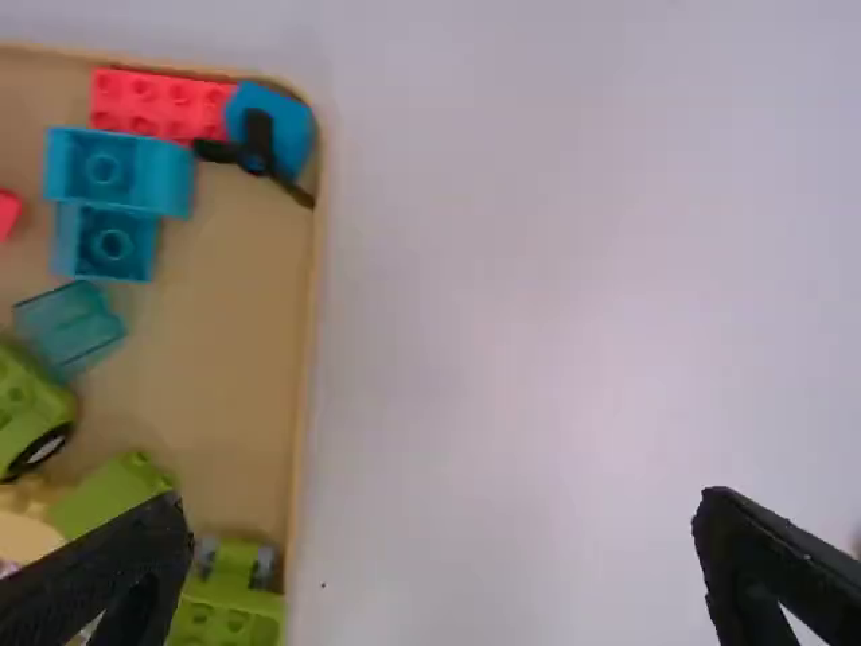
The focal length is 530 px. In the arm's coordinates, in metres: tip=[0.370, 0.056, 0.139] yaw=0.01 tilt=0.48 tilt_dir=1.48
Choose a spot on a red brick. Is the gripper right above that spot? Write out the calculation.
Red brick: pixel (159, 105)
Spot straight below the gripper: (424, 404)
Error right in the image ≈ -0.120 m
Error up in the image ≈ 0.138 m
Image right, in the arm's axes = (cos(yaw), sin(yaw)) = (cos(0.01), sin(0.01)) = (1.000, 0.010)
Image up, in the arm's axes = (-sin(yaw), cos(yaw)) = (-0.010, 1.000)
Move = error right * image right + error up * image up = -0.120 * (1.000, 0.010) + 0.138 * (-0.010, 1.000) = (-0.121, 0.137) m
Target = tip + move = (0.370, 0.056) + (-0.121, 0.137) = (0.249, 0.193) m
Length of the move = sqrt((-0.121)^2 + 0.137^2) = 0.183 m
Lined up (within 0.02 m)? 0.183 >= 0.02, so no
